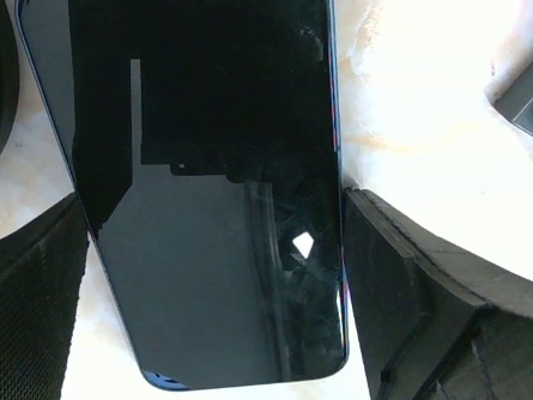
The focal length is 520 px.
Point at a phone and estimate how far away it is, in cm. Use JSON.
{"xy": [177, 34], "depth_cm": 11.8}
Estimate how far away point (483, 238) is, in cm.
15.6
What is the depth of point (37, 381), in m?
0.100
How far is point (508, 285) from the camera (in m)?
0.082
